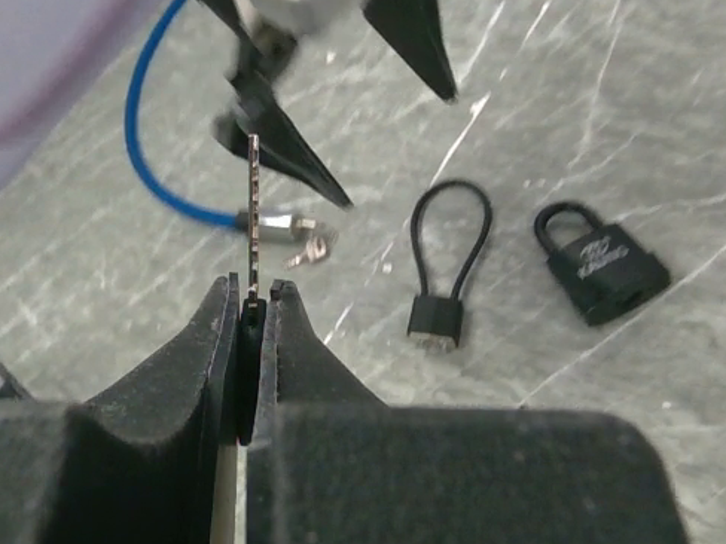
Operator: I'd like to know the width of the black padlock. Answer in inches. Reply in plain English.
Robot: 2.0 inches
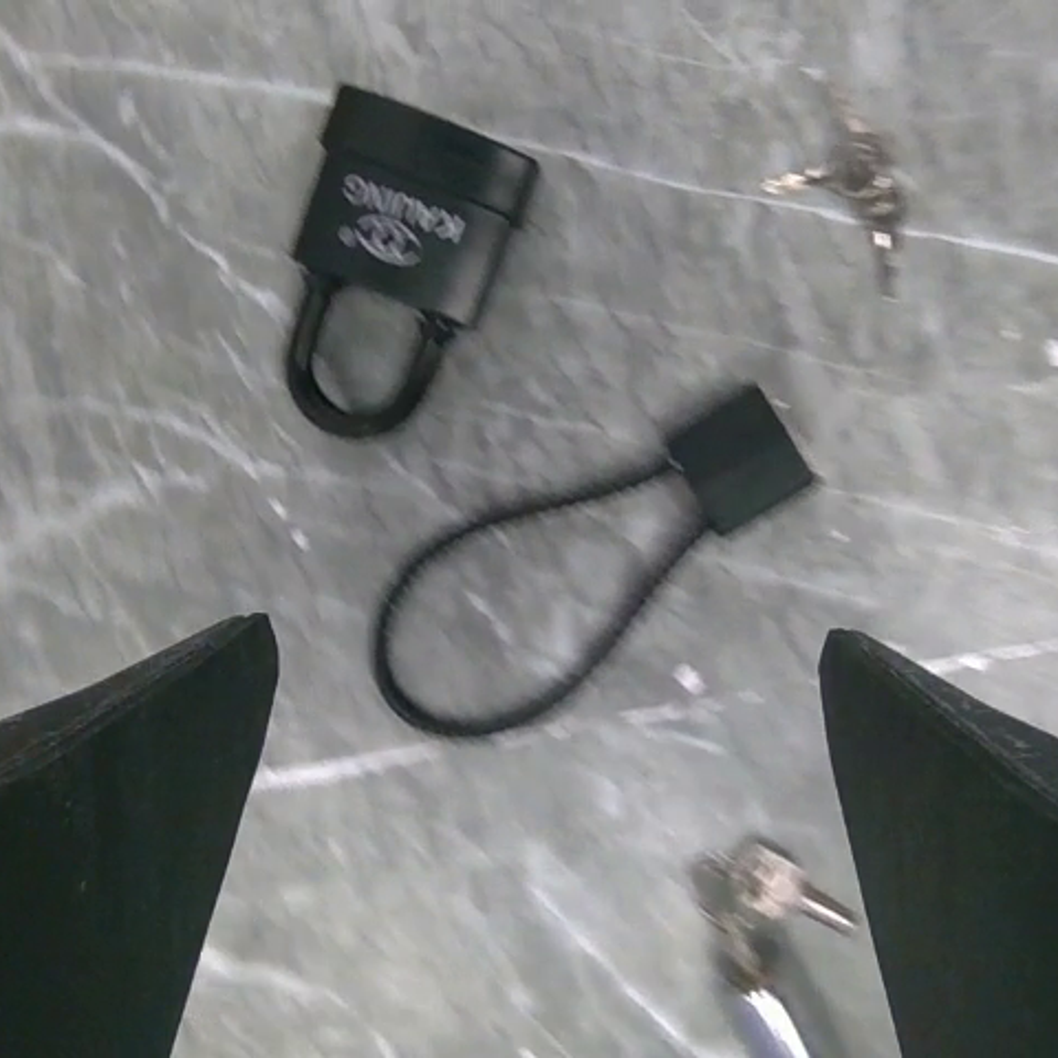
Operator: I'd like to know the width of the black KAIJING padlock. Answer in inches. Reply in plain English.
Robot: 2.0 inches
